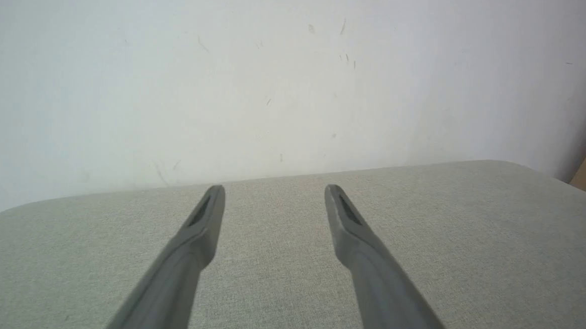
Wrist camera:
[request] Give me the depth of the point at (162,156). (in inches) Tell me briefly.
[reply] The point at (162,156) lies at roughly 20.2 in from the camera.
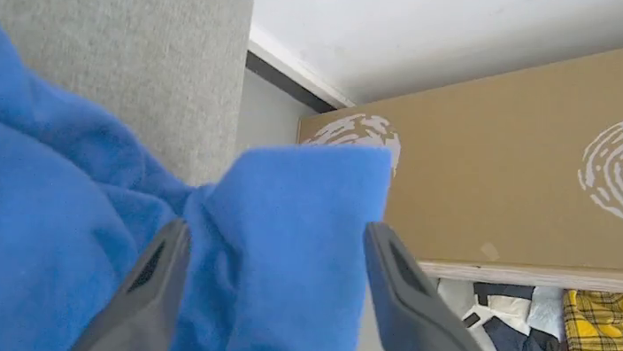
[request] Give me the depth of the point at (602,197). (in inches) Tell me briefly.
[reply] The point at (602,197) lies at roughly 19.8 in from the camera.
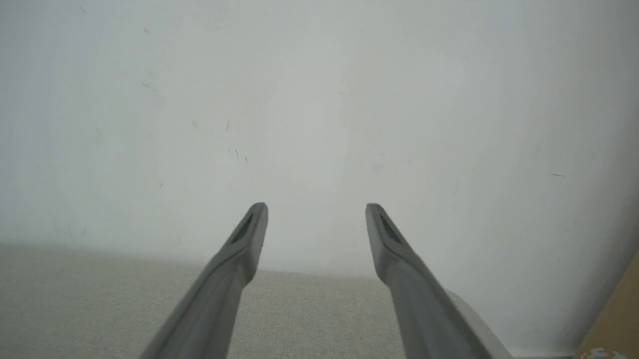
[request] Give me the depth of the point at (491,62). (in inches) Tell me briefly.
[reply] The point at (491,62) lies at roughly 16.9 in from the camera.
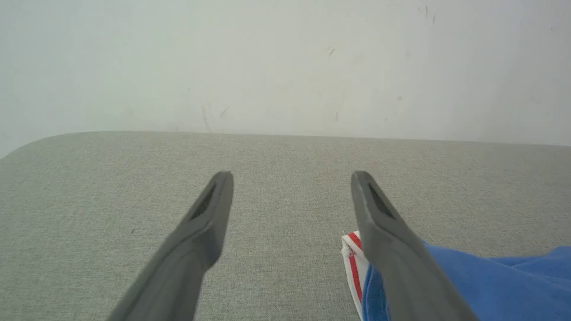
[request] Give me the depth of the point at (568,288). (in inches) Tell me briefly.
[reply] The point at (568,288) lies at roughly 7.5 in from the camera.
